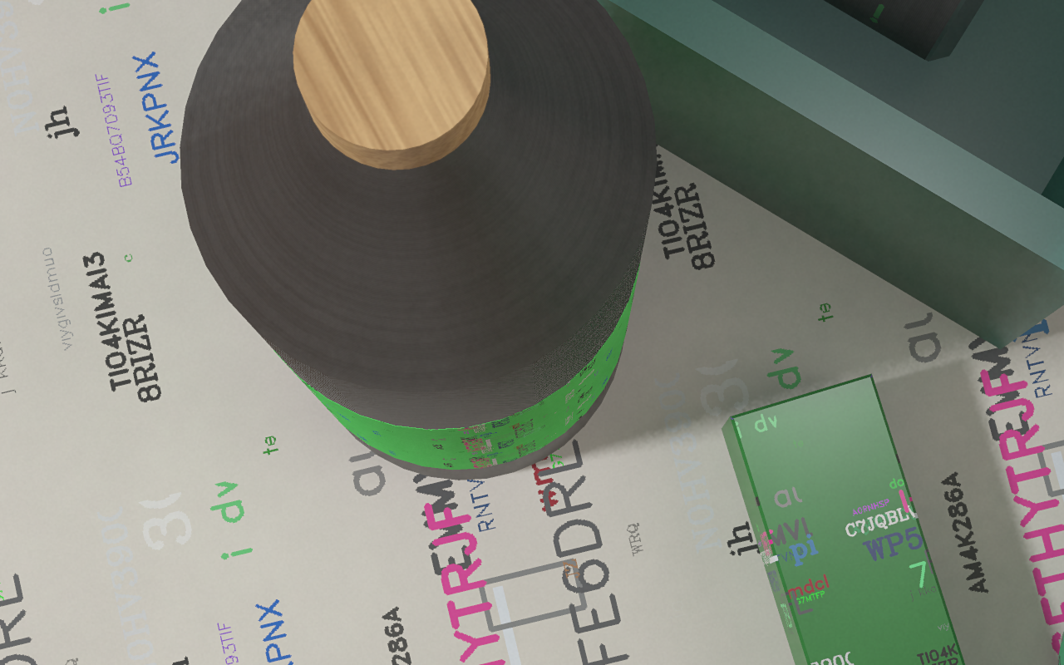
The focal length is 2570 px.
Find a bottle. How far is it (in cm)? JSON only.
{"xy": [428, 213], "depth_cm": 42.6}
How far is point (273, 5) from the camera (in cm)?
45.9
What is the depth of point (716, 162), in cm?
68.9
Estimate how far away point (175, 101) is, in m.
0.713
